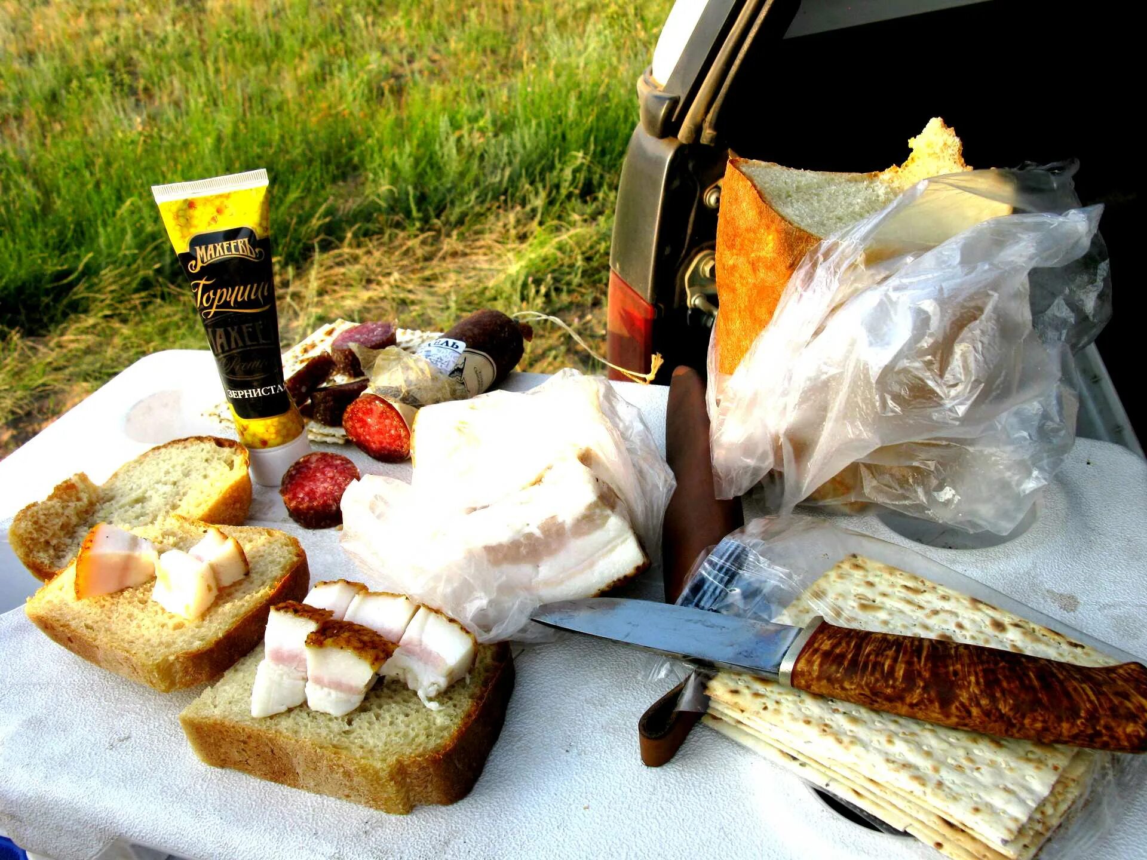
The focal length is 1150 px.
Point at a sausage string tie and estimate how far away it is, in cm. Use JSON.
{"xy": [588, 349], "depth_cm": 70.3}
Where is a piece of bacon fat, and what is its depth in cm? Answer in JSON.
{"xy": [285, 657], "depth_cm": 44.2}
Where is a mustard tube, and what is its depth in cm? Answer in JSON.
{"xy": [239, 307], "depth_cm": 55.3}
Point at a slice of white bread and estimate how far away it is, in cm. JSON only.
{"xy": [360, 739], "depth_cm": 43.7}
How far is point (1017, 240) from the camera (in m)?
0.510
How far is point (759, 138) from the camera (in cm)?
65.9
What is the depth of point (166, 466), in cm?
59.5
